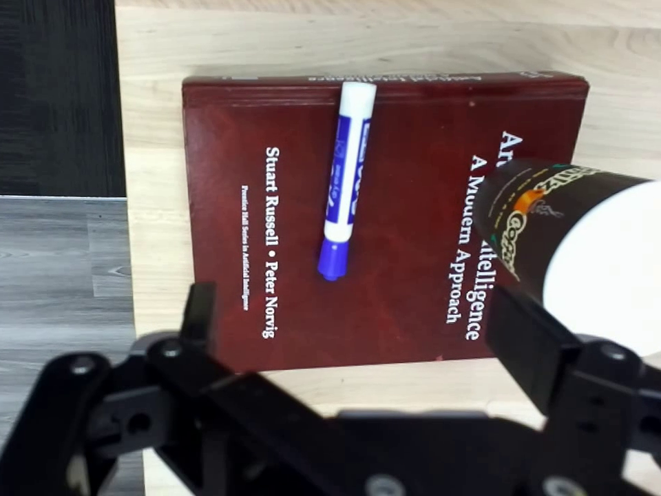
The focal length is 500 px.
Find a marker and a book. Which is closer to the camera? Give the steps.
Marker: pixel (346, 180), depth ≈ 29.4 cm
Book: pixel (407, 231), depth ≈ 32.8 cm
Compare the depths: 29.4 < 32.8
Answer: marker
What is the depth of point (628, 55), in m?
0.333
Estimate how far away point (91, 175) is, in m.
1.195
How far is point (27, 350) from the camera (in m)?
1.373
